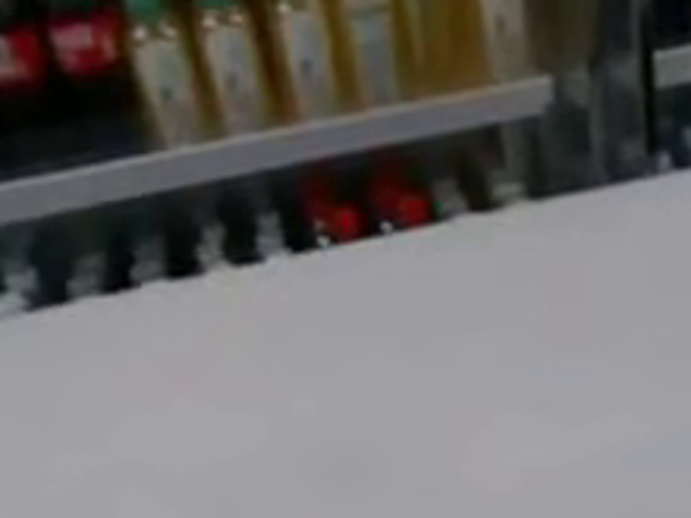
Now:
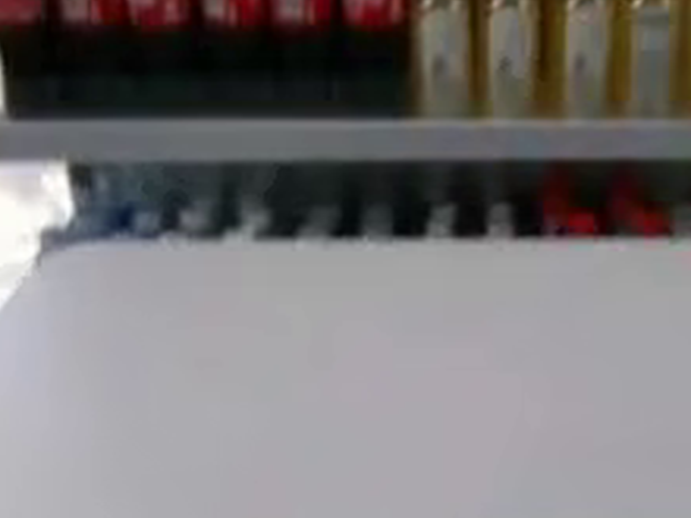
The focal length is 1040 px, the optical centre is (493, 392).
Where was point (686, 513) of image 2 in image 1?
[402, 501]
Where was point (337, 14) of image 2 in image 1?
[50, 63]
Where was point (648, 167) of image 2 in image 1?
[406, 149]
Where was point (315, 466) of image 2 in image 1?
out of view
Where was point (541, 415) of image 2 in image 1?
[268, 438]
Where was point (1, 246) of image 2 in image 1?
out of view
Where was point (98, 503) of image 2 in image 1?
out of view
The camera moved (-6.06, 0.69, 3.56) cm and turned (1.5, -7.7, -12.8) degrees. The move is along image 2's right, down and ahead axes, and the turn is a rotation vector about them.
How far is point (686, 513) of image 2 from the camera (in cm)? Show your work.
In image 1: (402, 501)
Lens distortion: small
Corrected for the turn = (402, 501) rotated by (-1.5, 7.7, 12.8) degrees = (516, 521)
Parallax in x = 516 - 686 = -170 px
Pixels from centre = 516 - 493 = 23 px
Depth = (focal length * move right - pixels from centre * move ahead) / parallax = (1040 * (-6.06) - 23 * 3.56) / (-170) = (-6302.4 - 81.88) / (-170) = -6384.28 / (-170) = 37.6 cm
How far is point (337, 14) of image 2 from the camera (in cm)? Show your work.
In image 1: (50, 63)
Lens distortion: small
Corrected for the turn = (50, 63) rotated by (-1.5, 7.7, 12.8) degrees = (284, 35)
Parallax in x = 284 - 337 = -53 px
Pixels from centre = 284 - 493 = -209 px
Depth = (focal length * move right - pixels from centre * move ahead) / parallax = (1040 * (-6.06) - (-209) * 3.56) / (-53) = (-6302.4 - (-744.04)) / (-53) = -5558.36 / (-53) = 104.9 cm
